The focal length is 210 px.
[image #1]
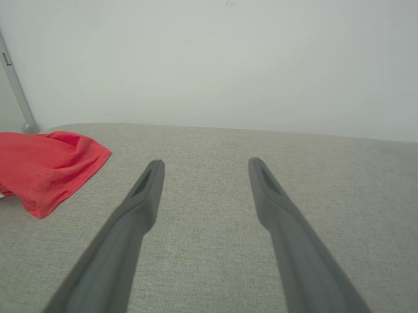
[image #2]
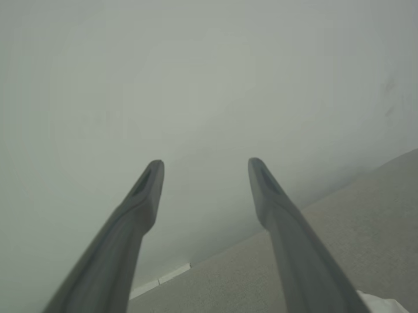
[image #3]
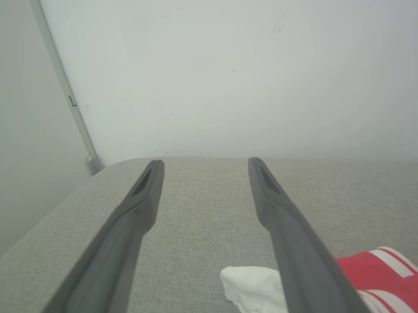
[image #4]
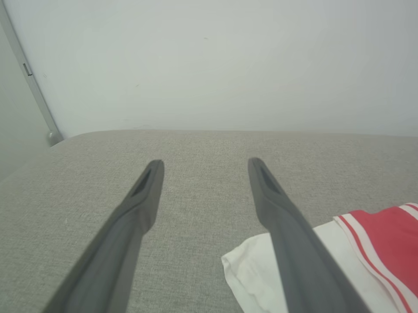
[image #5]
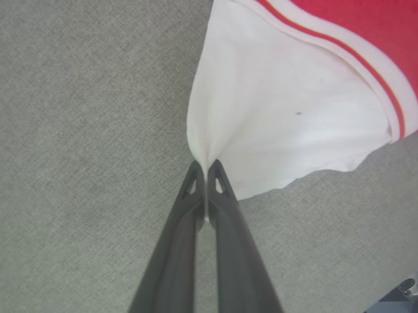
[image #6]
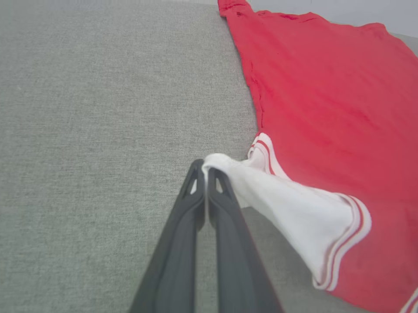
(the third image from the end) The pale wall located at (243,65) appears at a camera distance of 548 millimetres.
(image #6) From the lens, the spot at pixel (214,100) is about 221 millimetres away.
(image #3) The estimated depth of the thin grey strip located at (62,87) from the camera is 689 millimetres.
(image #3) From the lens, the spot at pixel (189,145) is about 727 millimetres away.
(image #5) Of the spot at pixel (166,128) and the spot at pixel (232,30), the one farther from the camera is the spot at pixel (166,128).
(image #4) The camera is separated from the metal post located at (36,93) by 675 millimetres.
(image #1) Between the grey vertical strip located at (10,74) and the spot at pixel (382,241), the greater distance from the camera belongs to the grey vertical strip located at (10,74).
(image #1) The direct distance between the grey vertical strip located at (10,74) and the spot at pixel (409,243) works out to 1006 millimetres.
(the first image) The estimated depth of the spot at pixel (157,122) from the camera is 714 millimetres.
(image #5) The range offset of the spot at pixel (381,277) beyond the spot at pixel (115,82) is 32 millimetres.
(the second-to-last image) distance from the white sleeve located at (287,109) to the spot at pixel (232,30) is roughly 59 millimetres
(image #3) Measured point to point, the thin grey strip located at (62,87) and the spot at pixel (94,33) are 208 millimetres apart.
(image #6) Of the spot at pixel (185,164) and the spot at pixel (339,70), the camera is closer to the spot at pixel (185,164).
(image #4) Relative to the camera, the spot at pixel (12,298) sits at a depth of 182 millimetres.
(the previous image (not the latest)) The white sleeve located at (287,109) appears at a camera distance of 128 millimetres.
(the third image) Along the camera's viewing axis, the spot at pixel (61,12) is 599 millimetres out.
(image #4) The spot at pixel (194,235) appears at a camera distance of 221 millimetres.
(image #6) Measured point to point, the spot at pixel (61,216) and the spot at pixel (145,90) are 135 millimetres apart.
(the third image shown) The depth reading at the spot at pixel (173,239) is 285 millimetres.
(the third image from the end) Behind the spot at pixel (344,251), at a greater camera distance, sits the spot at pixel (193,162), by 141 millimetres.
